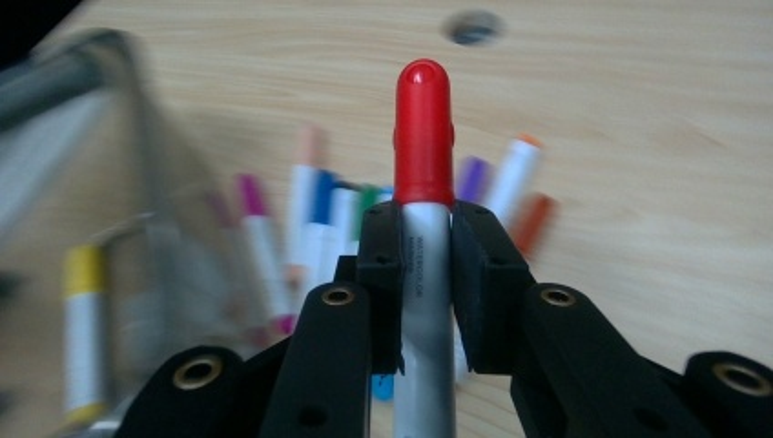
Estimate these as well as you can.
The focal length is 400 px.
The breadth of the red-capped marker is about 1.8 cm.
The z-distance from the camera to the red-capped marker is 11.3 cm.
